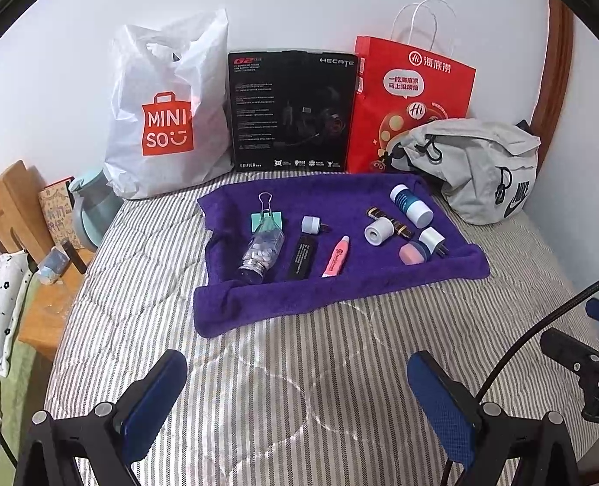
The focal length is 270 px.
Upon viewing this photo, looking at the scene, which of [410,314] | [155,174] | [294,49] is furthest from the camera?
[155,174]

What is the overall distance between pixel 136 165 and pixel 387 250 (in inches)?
16.47

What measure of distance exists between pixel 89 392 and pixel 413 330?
14.76 inches

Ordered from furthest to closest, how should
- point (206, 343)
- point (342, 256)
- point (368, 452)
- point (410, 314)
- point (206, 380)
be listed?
point (342, 256), point (410, 314), point (206, 343), point (206, 380), point (368, 452)

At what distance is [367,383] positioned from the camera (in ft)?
0.725

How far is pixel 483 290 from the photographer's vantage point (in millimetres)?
306

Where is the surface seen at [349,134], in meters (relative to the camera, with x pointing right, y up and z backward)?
(0.089, 0.200, -0.453)

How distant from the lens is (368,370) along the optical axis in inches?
9.09

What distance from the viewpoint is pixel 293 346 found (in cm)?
25.1

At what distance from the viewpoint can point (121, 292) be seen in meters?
0.288

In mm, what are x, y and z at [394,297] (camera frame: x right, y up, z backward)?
(113, -63, -296)

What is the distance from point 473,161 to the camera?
13.88 inches

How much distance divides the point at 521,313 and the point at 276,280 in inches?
13.99

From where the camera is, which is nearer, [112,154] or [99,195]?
[112,154]

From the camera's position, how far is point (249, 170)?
1.616 feet

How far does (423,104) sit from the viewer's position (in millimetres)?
386

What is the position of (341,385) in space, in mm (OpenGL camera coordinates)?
(40, -132, -221)

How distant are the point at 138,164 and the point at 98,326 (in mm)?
268

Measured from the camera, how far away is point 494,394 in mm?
198

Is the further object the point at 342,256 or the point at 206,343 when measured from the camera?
the point at 342,256

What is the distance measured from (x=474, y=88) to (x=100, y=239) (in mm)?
892

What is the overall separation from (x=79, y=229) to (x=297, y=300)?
448mm

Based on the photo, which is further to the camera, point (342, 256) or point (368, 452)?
point (342, 256)
